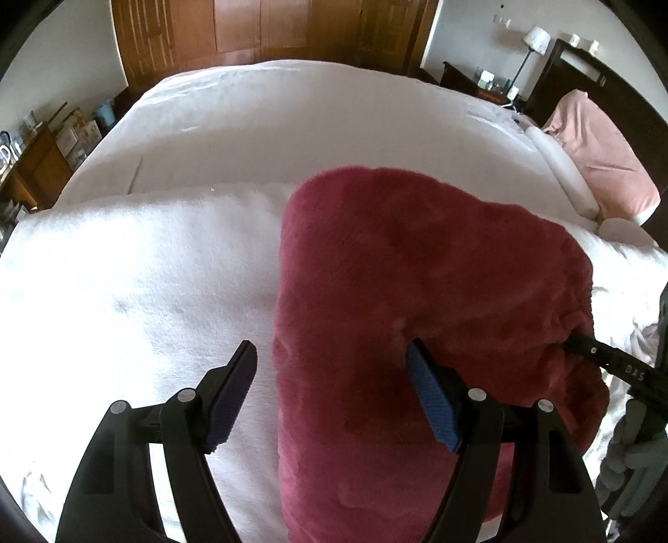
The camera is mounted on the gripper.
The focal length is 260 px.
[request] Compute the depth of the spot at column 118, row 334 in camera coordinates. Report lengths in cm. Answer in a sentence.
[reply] The spot at column 118, row 334 has a depth from the camera of 16.2 cm.
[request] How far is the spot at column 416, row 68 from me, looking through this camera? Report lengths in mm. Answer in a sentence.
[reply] The spot at column 416, row 68 sits 2155 mm from the camera.
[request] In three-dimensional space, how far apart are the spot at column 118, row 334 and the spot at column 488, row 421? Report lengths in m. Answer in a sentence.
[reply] The distance separating the spot at column 118, row 334 and the spot at column 488, row 421 is roughly 0.257 m.
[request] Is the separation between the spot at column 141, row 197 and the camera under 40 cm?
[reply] yes
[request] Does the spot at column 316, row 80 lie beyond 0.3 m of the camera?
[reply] yes
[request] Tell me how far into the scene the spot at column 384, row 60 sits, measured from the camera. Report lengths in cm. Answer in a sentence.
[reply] The z-distance from the camera to the spot at column 384, row 60 is 212.1 cm.
